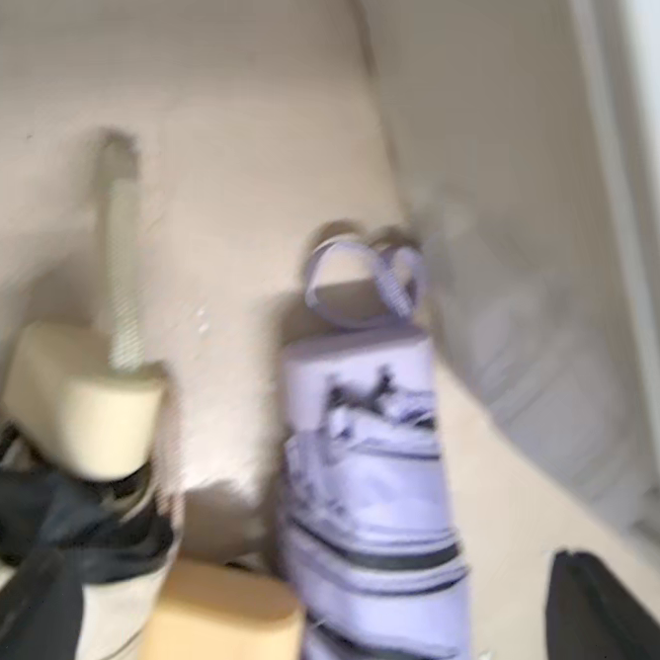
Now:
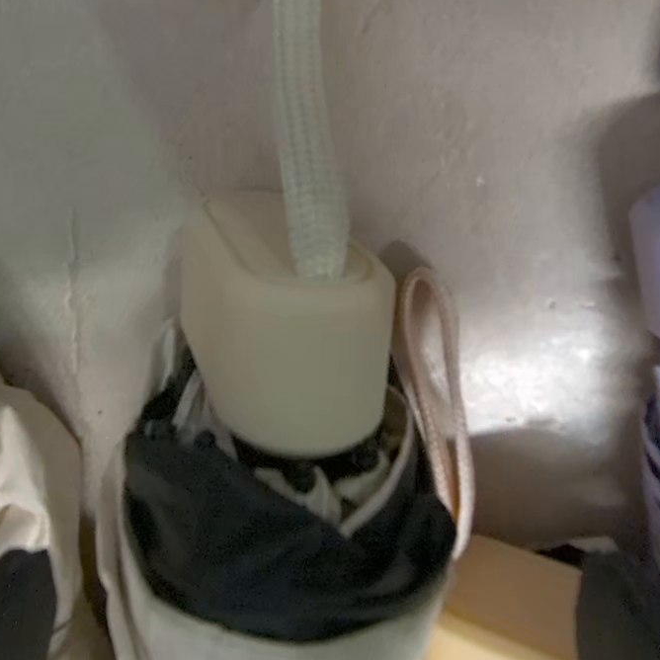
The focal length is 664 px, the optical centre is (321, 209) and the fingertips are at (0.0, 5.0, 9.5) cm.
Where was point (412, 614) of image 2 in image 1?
[154, 570]
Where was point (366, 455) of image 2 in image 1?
[133, 484]
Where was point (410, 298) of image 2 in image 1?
[162, 397]
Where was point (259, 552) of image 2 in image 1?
[77, 528]
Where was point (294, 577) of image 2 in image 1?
[96, 543]
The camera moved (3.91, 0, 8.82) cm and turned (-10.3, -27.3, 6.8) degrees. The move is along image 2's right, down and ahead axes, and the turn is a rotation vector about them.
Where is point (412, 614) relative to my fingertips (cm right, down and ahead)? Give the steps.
Same point in image 1: (154, 570)
Lens distortion: small
Corrected for the turn = (154, 570) rotated by (10.3, 27.3, -6.8) degrees = (512, 426)
Shift in y = 426 - 614 = -188 px
Pixels from centre = 426 - 209 = 217 px
Depth = (focal length * move down - pixels from centre * move ahead) / shift = (664 * 0 - 217 * 8.82) / (-188) = (0 - 1913.94) / (-188) = -1913.94 / (-188) = 10.2 cm
Right of the camera: about 1.4 cm
Down from the camera: about 5.9 cm
Offset = (right, down, depth) - fingertips = (1.4, 5.9, 10.2) - (0.0, 5.0, 9.5) = (1.4, 0.9, 0.7) cm
If I closed now, would that point be between the fingertips? maybe
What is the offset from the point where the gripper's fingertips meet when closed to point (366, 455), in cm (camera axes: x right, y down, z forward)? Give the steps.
Same point in image 1: (133, 484)
Lens distortion: small
Corrected for the turn = (133, 484) rotated by (10.3, 27.3, -6.8) degrees = (483, 350)
Shift in x = 483 - 366 = 117 px
Pixels from centre = 483 - 321 = 162 px
Depth = (focal length * move right - pixels from centre * move ahead) / shift = (664 * 3.91 - 162 * 8.82) / 117 = (2596.24 - 1428.84) / 117 = 1167.4 / 117 = 10.0 cm
Right of the camera: about 0.7 cm
Down from the camera: about 3.5 cm
Offset = (right, down, depth) - fingertips = (0.7, 3.5, 10.0) - (0.0, 5.0, 9.5) = (0.7, -1.5, 0.5) cm
If I closed now, would that point be between the fingertips? maybe
